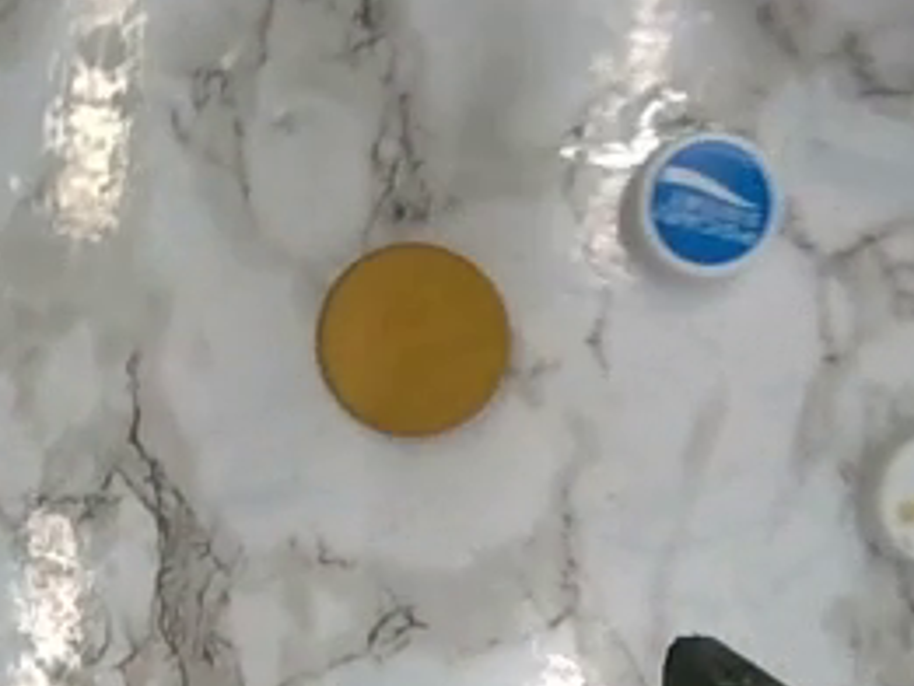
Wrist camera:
For grasp planning: is the width of the blue label less than 2.1 inches?
Yes.
Right or left? Which way must the blue label be moved for it to appear horizontally centred in the photo?
Left.
